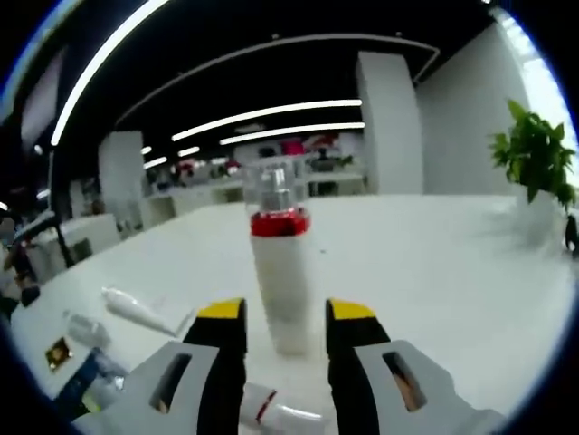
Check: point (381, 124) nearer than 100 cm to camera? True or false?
False.
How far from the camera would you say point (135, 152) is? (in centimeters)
Around 311.7 cm.
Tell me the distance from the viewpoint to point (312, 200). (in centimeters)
I'd say 85.2 cm.
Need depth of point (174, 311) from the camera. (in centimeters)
Approximately 21.7 cm.
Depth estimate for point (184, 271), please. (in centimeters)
Somewhere near 33.7 cm.
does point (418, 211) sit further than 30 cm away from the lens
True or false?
True.
